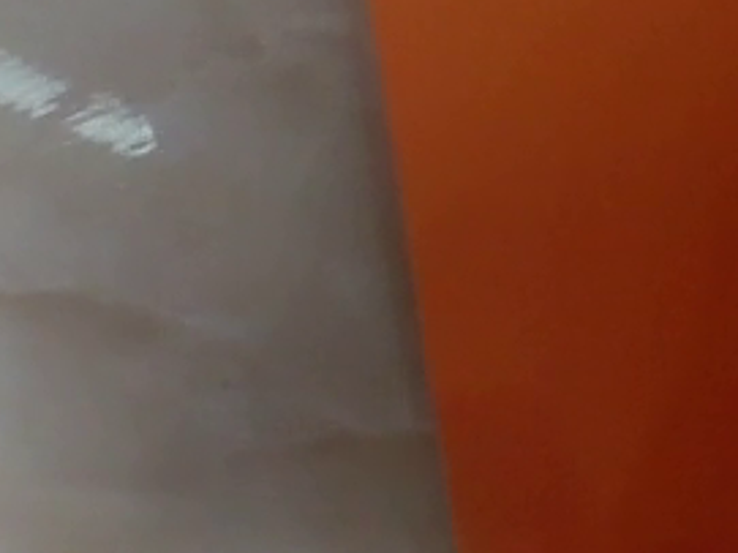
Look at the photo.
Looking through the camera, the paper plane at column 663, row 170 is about 0.113 metres away.
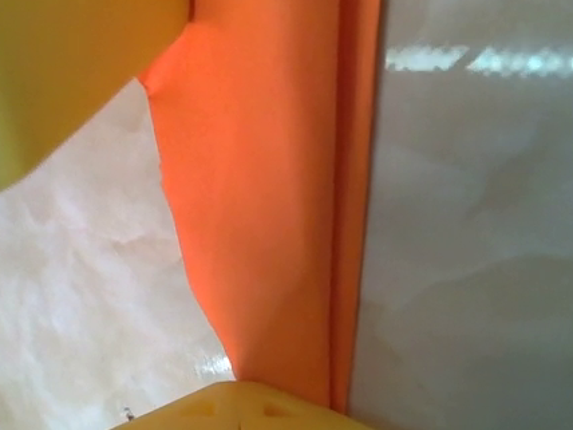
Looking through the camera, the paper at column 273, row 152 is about 0.073 metres away.
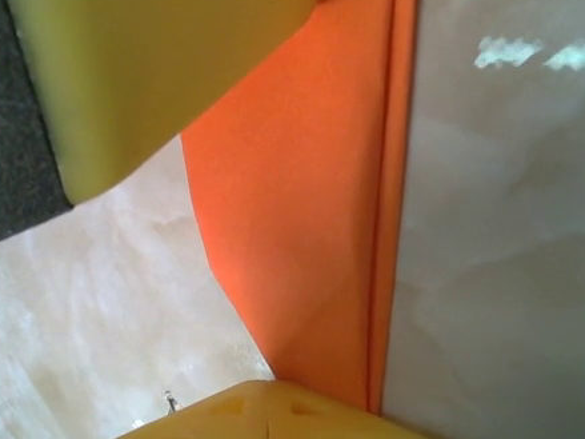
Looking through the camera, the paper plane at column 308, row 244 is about 0.079 metres away.
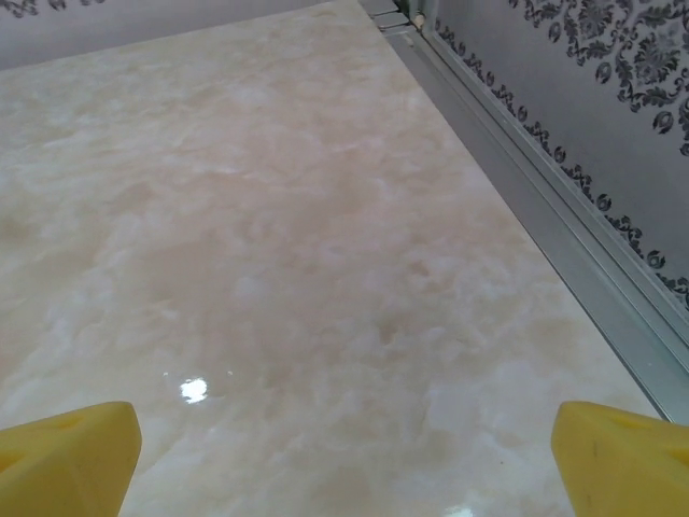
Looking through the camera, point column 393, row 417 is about 0.223 metres away.
